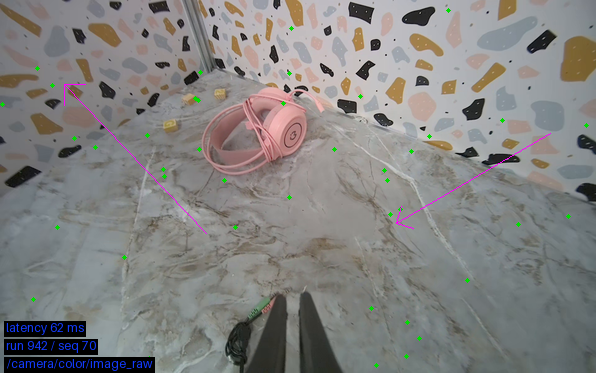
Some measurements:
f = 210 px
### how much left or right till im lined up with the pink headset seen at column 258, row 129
left: 65 mm

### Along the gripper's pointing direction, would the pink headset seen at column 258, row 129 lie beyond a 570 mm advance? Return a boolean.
false

